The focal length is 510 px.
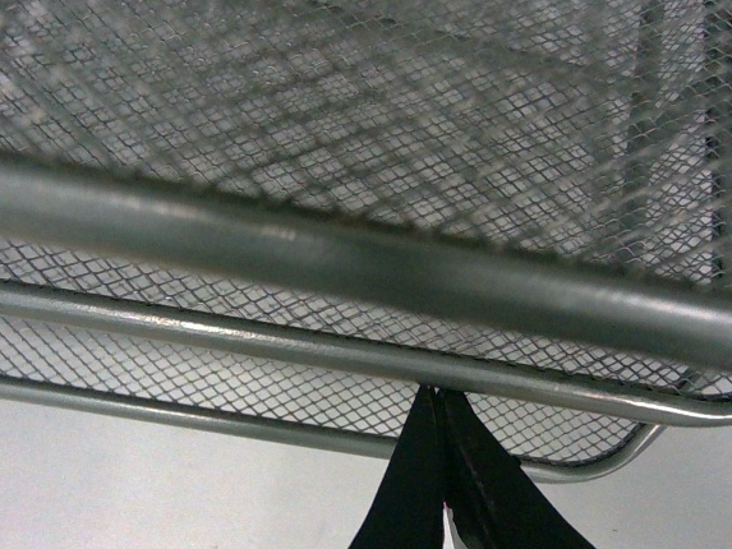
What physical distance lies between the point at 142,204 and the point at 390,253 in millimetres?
43

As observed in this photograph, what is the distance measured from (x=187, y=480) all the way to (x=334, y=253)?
0.410 ft

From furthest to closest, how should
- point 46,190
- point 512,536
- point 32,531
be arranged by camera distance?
point 32,531 > point 46,190 > point 512,536

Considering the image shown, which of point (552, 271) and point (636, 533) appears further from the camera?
point (636, 533)

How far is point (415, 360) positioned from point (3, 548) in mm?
164

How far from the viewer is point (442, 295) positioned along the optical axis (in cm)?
8.9

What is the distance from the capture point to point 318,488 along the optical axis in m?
0.175

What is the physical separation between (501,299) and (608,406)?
0.092 feet

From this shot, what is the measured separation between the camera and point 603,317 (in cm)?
8.7

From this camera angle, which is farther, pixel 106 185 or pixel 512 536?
pixel 106 185

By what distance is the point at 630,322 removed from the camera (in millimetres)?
87

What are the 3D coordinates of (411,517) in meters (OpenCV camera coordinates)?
(0.006, 0.031, 0.063)

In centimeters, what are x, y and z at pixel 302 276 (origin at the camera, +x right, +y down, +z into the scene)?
(-1.1, 0.0, 8.9)

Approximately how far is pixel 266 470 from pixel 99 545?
0.193 ft

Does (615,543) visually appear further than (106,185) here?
Yes

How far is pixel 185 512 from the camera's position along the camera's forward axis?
0.560ft

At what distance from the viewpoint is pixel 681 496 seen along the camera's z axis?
184 millimetres

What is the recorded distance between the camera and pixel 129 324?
0.312ft

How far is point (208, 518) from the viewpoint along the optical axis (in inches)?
6.73

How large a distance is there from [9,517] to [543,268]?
18.7cm

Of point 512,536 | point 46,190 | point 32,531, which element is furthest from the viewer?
point 32,531

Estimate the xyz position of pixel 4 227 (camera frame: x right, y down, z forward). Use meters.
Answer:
(-0.063, -0.008, 0.088)

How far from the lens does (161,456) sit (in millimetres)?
174
